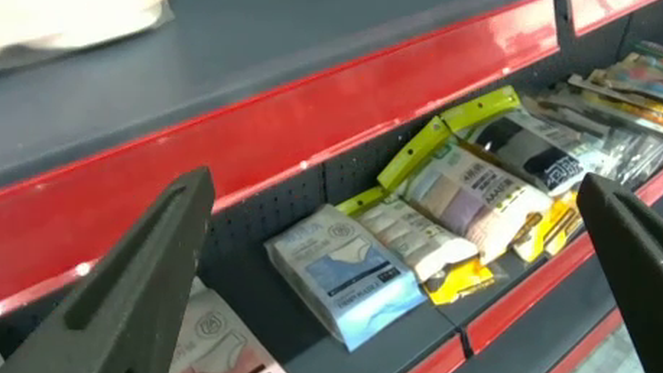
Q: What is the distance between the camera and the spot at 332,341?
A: 58.7 cm
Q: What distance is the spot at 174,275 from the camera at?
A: 10.4 cm
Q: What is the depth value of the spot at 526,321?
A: 100.8 cm
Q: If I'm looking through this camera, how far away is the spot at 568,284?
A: 107.7 cm
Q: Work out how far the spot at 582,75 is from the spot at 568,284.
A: 47.5 cm
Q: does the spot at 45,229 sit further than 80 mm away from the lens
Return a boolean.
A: True
